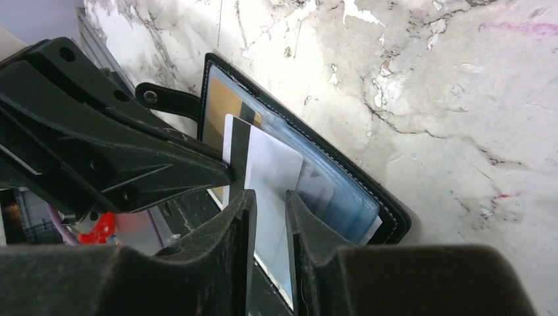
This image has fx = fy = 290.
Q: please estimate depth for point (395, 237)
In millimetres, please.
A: 112 mm.
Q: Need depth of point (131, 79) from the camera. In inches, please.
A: Roughly 13.6 in from the viewpoint.
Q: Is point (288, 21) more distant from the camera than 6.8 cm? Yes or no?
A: yes
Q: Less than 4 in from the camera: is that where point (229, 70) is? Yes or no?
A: no
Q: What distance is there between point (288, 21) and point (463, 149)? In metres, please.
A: I'd say 0.093 m.
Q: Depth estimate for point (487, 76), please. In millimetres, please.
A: Depth: 82 mm.
